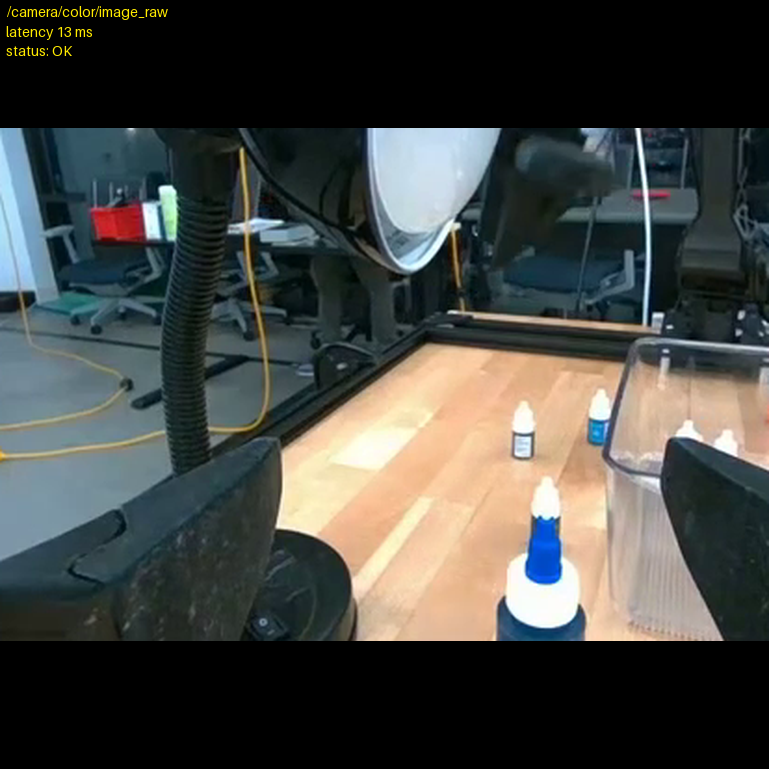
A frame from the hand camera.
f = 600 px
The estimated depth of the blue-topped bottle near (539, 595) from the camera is 216 millimeters.
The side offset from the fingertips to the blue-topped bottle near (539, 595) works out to 31 millimeters right.
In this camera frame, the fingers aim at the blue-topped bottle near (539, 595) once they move down.
